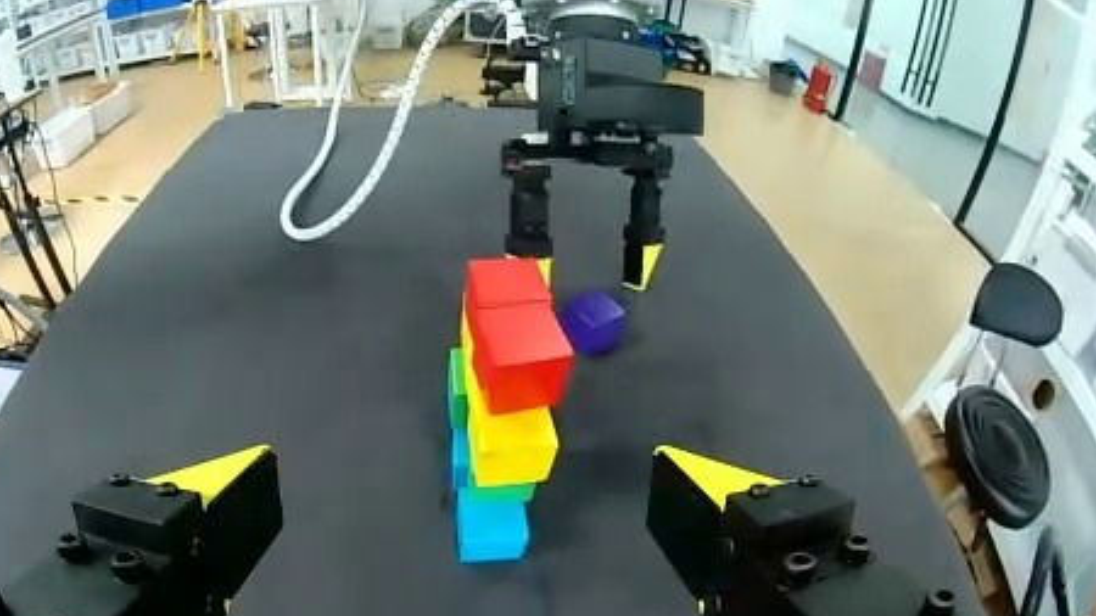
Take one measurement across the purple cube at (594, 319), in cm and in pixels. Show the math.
Physical size ≈ 4.5 cm
Edges: (581, 293), (610, 351)
Size in pixels = √((610 − 581)² + (351 − 293)²) = 65 px
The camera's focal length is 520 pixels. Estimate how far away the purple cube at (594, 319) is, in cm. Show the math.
Depth = focal length × physical size / size in pixels = 520 × 4.5 / 65 = 36.0 cm
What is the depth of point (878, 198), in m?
2.410
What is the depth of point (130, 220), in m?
0.436
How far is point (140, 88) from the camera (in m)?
3.075
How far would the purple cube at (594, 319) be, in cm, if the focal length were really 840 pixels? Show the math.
Depth = focal length × physical size / size in pixels = 840 × 4.5 / 65 = 58.2 cm
